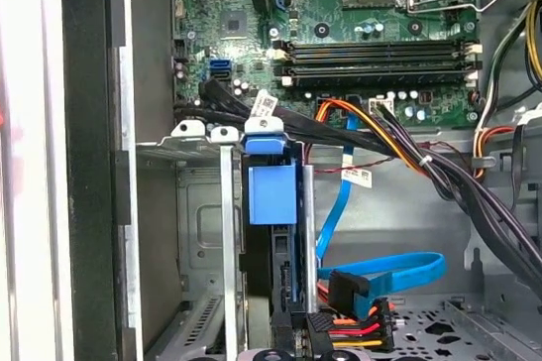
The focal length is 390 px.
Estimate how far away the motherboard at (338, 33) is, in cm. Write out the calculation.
Physical size ≈ 24.5 cm
Opposite edges: (174, 33), (478, 33)
Size in pixels = 478 - 174 = 304 px
Distance from the camera = focal length * physical size / size in pixels = 390 * 24.5 / 304 = 31.4 cm
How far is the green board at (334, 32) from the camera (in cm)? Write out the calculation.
Physical size ≈ 24.2 cm
Opposite edges: (176, 32), (476, 32)
Size in pixels = 476 - 176 = 300 px
Distance from the camera = focal length * physical size / size in pixels = 390 * 24.2 / 300 = 31.5 cm
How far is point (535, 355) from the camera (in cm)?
23.1
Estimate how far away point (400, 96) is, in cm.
30.5
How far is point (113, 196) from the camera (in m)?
0.164
